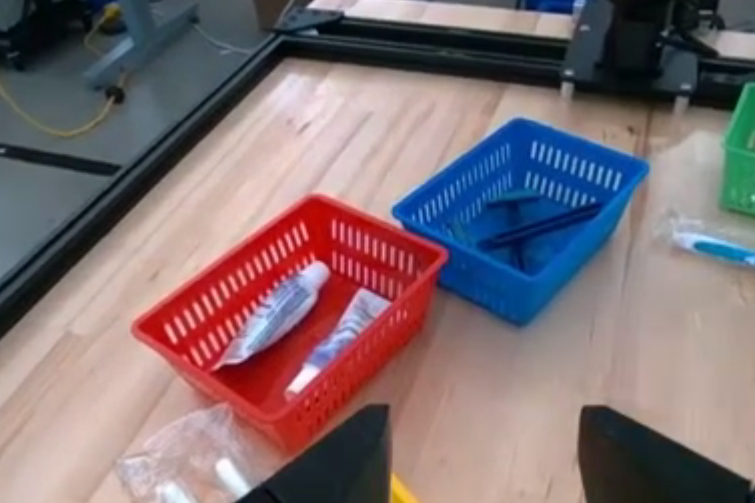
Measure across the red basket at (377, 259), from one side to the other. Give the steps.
Real span ≈ 11.3 cm
Edge pixels: (240, 244), (372, 373)
Apparent span = √((372 - 240)² + (373 - 244)²) = 185 px
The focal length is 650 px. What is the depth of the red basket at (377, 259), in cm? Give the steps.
Distance from the camera = focal length · real span / apparent span = 650 · 11.3 / 185 = 39.7 cm
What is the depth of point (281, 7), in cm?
257.8
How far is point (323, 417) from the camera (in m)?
0.361
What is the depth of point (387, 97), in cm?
62.7
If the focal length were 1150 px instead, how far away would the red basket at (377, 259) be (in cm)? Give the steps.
Distance from the camera = focal length · real span / apparent span = 1150 · 11.3 / 185 = 70.2 cm
